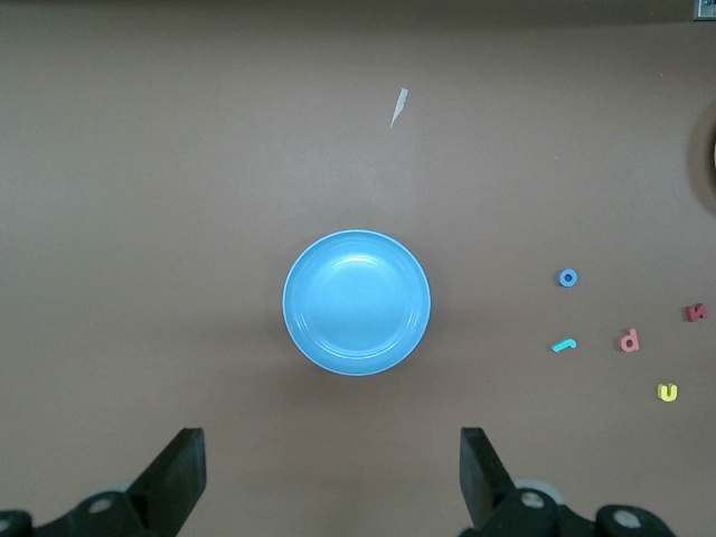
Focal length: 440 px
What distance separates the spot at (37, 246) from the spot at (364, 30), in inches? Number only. 20.8
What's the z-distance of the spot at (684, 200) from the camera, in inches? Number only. 23.8
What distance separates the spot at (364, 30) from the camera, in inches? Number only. 22.4
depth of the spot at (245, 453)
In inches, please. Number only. 24.5
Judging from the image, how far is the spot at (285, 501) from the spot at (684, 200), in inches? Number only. 28.1
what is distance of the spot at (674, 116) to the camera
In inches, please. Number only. 23.3
